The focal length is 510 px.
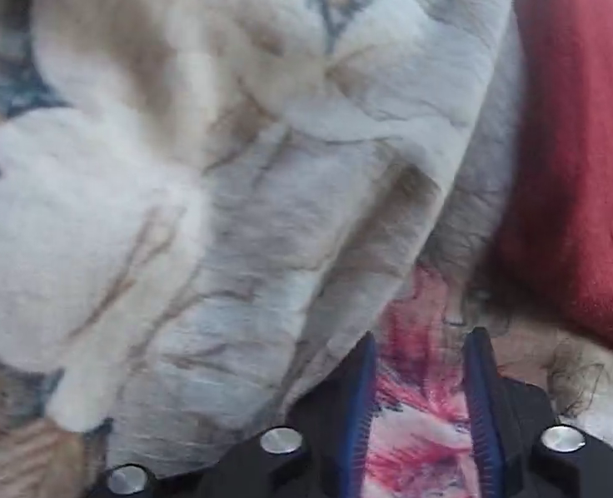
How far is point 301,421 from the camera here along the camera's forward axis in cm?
8.9

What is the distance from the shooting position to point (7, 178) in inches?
2.15

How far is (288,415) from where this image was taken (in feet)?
0.301

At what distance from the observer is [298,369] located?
0.096 metres

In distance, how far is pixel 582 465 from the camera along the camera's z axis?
0.065 meters

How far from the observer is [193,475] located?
78mm

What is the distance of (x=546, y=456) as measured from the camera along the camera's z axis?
70mm

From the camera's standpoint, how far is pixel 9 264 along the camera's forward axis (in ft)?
0.180

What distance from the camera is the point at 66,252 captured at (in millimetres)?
63
